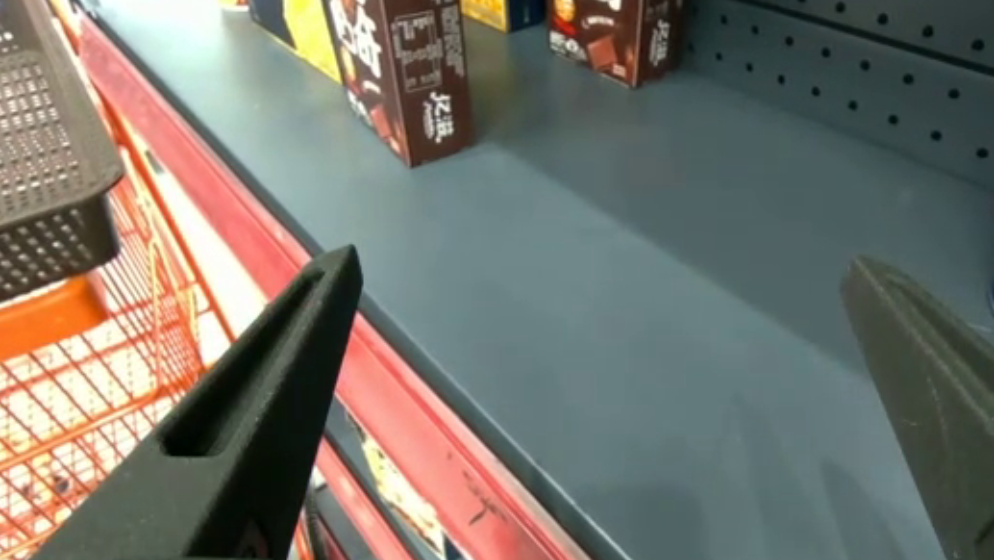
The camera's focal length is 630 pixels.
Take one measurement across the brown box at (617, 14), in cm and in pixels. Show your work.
True span ≈ 9.3 cm
Endpoints: (548, 14), (681, 14)
Span in the image = 681 - 548 = 133 px
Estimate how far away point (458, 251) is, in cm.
30.8
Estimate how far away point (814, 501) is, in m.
0.217
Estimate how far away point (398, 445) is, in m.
0.268
